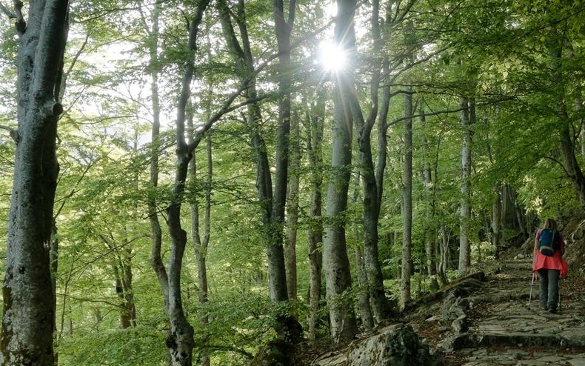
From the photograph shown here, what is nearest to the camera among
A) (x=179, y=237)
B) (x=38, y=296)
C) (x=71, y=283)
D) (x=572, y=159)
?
(x=38, y=296)

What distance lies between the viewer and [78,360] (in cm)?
1302

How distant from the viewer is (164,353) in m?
11.2

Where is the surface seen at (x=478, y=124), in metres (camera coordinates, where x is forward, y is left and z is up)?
(13.33, -5.04, 1.57)

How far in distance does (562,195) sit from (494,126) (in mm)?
5024

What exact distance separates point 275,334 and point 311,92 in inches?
209

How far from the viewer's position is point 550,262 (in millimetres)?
9138

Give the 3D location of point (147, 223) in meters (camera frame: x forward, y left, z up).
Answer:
(16.82, 4.37, -1.32)

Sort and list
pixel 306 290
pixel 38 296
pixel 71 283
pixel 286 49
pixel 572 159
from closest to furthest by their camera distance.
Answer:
pixel 38 296 < pixel 286 49 < pixel 572 159 < pixel 71 283 < pixel 306 290

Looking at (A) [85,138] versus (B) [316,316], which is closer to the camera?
(B) [316,316]

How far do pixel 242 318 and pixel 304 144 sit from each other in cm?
543

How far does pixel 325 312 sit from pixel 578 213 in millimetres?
11898

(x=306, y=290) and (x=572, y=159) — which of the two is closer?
(x=572, y=159)

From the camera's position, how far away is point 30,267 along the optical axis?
6117 mm

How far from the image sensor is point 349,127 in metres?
10.7

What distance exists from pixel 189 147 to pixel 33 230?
2.92m

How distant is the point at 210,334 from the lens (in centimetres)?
1030

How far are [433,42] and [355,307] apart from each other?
5.90 m

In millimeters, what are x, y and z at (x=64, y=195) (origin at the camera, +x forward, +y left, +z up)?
(14695, 5911, -406)

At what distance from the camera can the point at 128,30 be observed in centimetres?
1327

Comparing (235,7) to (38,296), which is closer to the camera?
(38,296)

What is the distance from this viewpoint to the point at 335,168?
9.74m

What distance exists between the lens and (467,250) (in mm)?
18140
